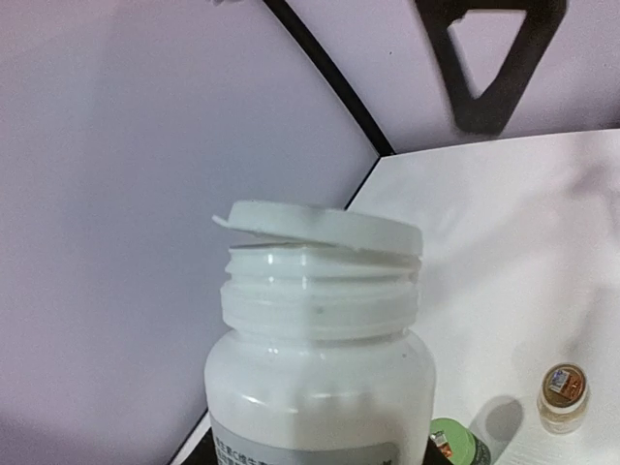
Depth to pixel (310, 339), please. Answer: ~5.2 centimetres
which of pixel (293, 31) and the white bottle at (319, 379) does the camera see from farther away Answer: Pixel (293, 31)
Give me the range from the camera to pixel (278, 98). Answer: ~68.7 centimetres
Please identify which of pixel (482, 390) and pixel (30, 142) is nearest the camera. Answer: Pixel (482, 390)
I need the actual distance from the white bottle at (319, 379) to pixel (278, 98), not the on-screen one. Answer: ~71.5 centimetres
